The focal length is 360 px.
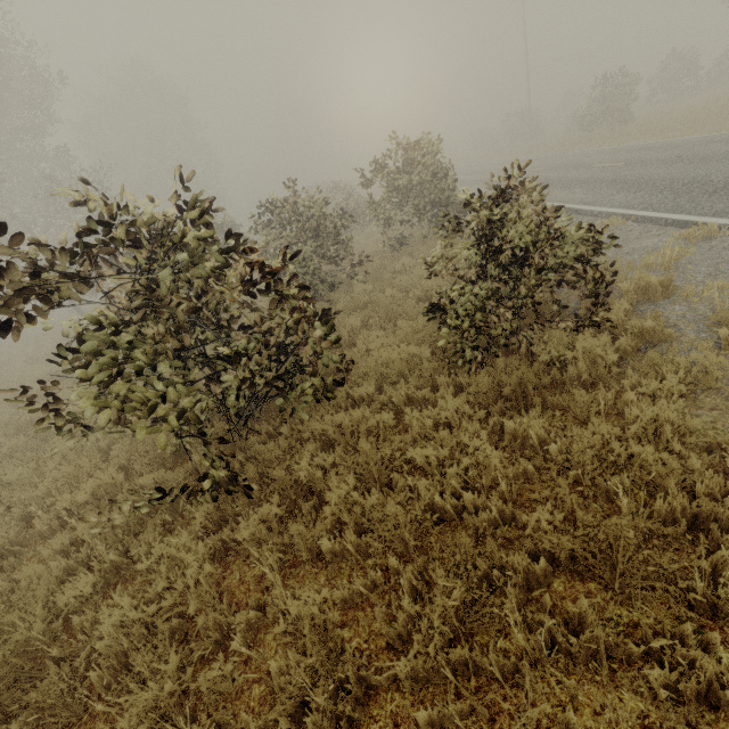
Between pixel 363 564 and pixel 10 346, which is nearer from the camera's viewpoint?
pixel 363 564

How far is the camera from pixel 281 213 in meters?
10.1

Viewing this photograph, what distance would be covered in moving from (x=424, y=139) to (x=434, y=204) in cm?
207

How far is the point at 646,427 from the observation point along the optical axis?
345cm

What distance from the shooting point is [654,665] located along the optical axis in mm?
2318

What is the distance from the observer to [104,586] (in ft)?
14.0

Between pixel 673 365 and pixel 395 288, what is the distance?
6.10m

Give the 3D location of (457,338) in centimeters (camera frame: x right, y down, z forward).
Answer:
(124, -34, 486)

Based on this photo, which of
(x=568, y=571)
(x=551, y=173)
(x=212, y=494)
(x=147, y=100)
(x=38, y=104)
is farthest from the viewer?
(x=147, y=100)

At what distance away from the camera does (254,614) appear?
325 cm

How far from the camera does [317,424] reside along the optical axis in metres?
4.69

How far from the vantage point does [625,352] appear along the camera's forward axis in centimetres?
473

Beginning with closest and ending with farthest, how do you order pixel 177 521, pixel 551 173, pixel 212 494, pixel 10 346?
pixel 212 494 < pixel 177 521 < pixel 551 173 < pixel 10 346

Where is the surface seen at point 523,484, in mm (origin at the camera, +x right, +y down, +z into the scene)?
(1632, 1234, 3744)

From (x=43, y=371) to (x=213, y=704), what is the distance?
15914 millimetres

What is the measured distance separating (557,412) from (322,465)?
2.93 meters

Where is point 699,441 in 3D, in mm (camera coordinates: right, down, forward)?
(3230, 740, 3510)

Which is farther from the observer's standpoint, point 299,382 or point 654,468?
point 299,382

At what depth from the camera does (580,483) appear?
3555 millimetres

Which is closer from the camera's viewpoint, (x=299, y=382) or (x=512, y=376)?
(x=512, y=376)

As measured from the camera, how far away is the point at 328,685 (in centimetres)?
263

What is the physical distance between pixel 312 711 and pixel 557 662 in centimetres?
178
